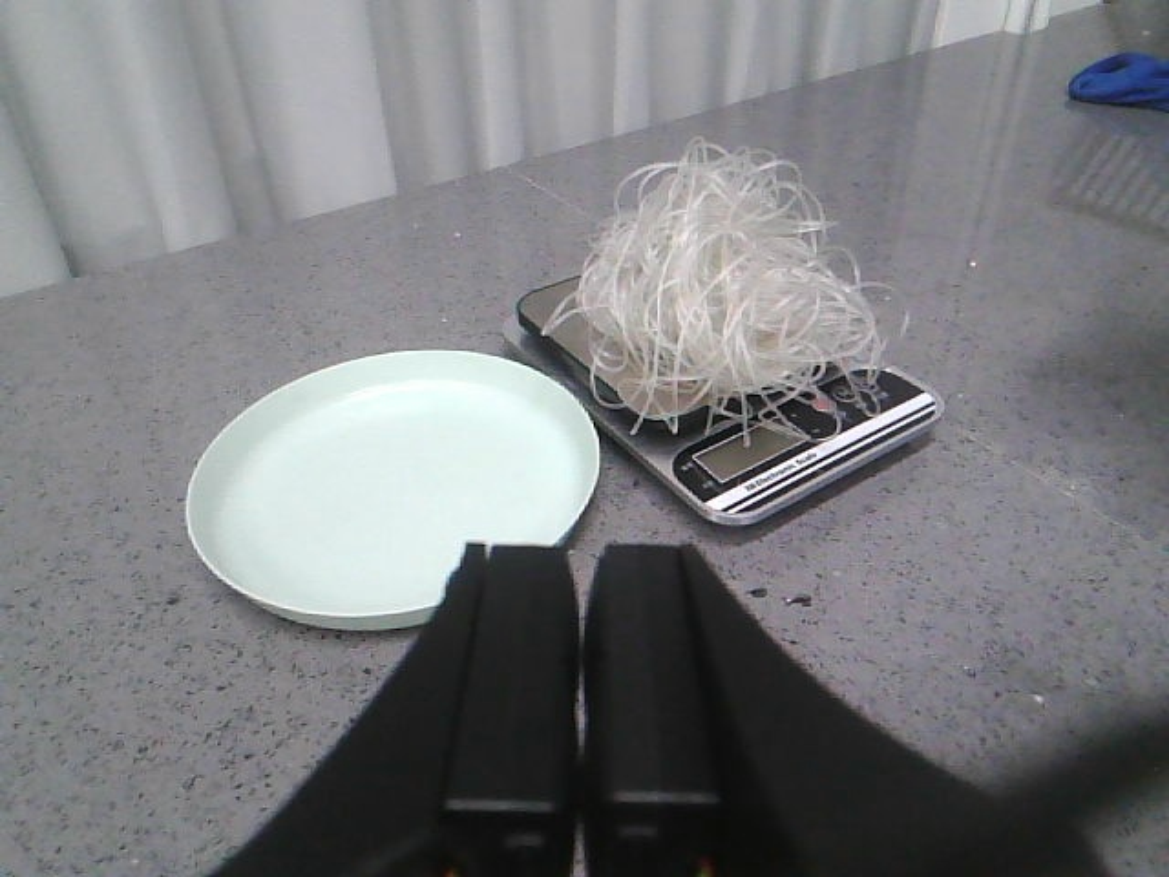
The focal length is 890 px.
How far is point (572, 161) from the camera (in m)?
0.77
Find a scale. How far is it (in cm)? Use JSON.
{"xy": [737, 483], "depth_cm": 38.8}
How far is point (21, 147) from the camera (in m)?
0.57
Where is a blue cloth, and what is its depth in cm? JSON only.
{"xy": [1129, 77], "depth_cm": 83.7}
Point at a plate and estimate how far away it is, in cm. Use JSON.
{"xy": [338, 501], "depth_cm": 41.5}
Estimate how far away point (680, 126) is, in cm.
83.0
